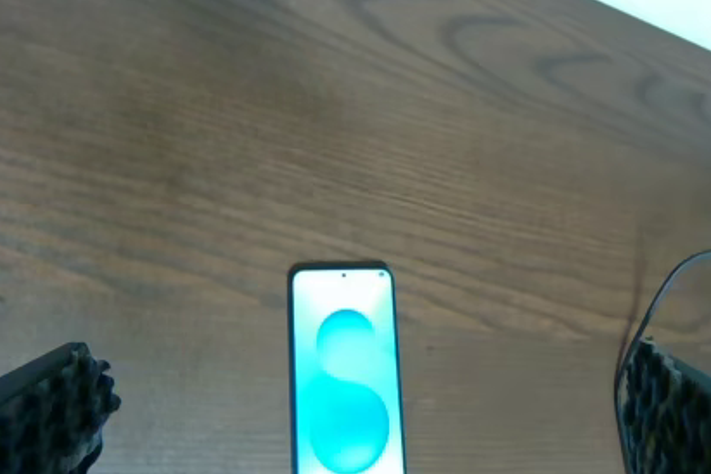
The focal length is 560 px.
### How far are the pincers' tips from the phone? Give it in cm. Roughly is fine. Leave out the unit.
28

